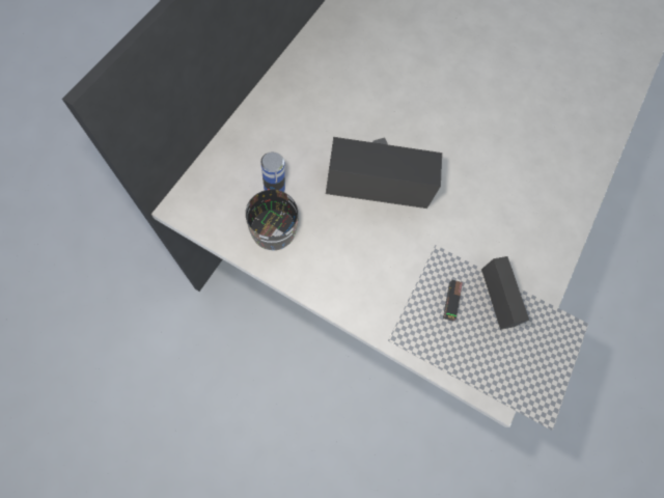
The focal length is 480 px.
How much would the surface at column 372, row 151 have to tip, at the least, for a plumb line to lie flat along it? 90°
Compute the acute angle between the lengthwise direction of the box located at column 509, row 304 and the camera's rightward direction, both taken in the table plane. 79°
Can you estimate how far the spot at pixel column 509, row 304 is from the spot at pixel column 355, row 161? 46.7 cm
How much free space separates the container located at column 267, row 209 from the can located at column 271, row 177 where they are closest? 2.5 cm
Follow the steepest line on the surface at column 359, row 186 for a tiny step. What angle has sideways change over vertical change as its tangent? 0°
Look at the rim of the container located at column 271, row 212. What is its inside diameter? 11.4 cm
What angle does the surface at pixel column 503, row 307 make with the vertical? 1°
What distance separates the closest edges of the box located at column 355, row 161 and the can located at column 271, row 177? 10.0 cm
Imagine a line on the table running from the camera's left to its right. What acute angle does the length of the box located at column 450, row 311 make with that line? 75°
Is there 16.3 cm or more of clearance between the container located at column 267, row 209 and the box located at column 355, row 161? no
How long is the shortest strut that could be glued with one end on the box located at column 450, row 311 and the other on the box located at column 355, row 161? 19.6 cm
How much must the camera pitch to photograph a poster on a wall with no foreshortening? 69°
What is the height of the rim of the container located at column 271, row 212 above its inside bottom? 9.5 cm
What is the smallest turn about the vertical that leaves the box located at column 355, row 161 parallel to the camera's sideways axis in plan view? 7°
